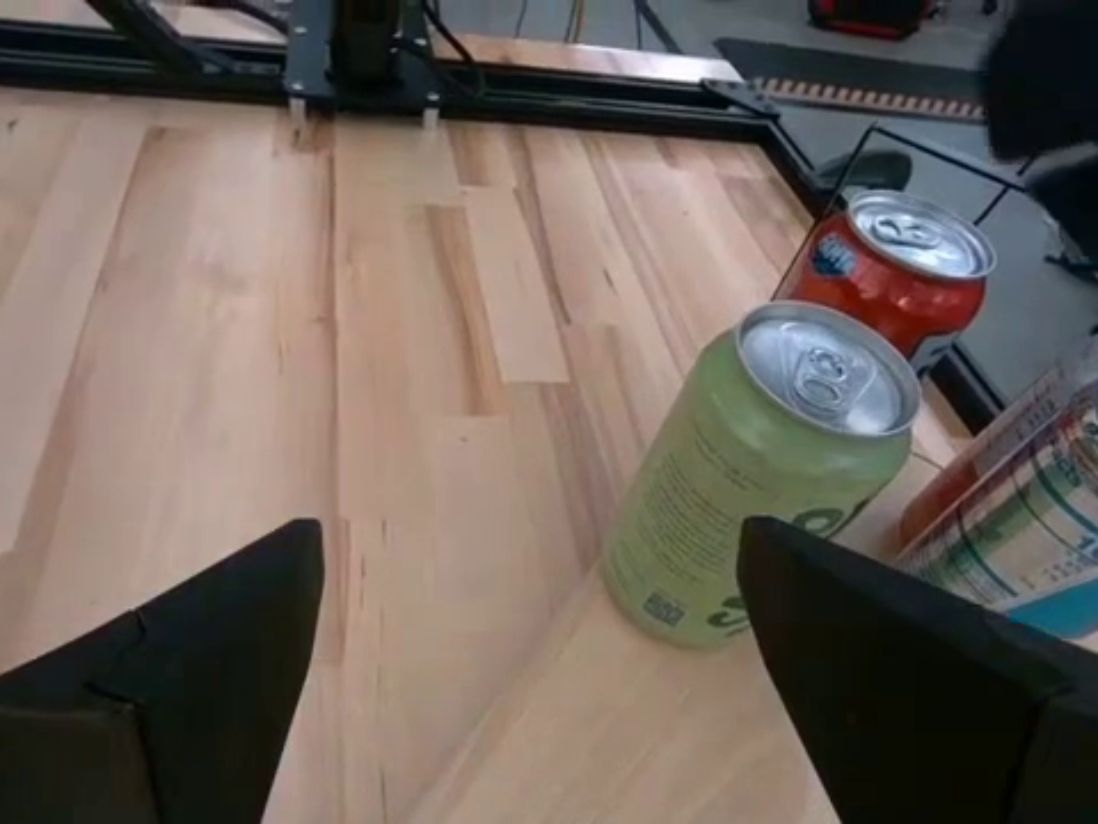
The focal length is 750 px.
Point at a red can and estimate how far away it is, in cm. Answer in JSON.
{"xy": [881, 271], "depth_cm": 26.3}
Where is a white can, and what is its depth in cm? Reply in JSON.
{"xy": [1094, 516], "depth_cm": 19.8}
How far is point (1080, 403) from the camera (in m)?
0.210
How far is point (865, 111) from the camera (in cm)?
294.6
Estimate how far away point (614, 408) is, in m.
0.429
